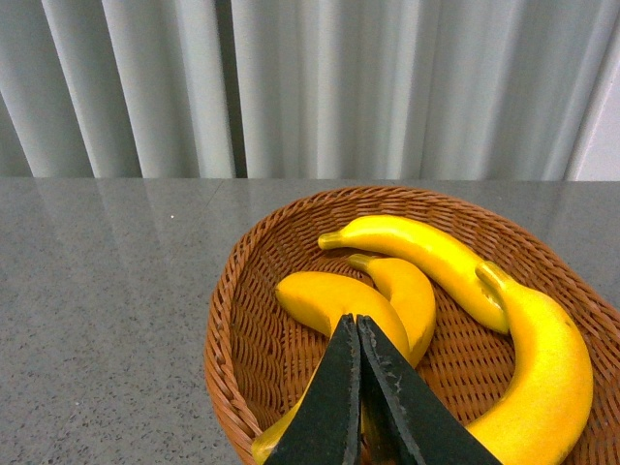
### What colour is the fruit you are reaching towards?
The fruit is yellow.

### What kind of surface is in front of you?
It is a flat, grey, finely speckled surface with a pale curtain-like backdrop behind it.

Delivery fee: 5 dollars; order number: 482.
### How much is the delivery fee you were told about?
5 dollars

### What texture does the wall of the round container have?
A woven, wicker-like texture

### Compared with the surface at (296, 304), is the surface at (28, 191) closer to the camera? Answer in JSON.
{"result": false}

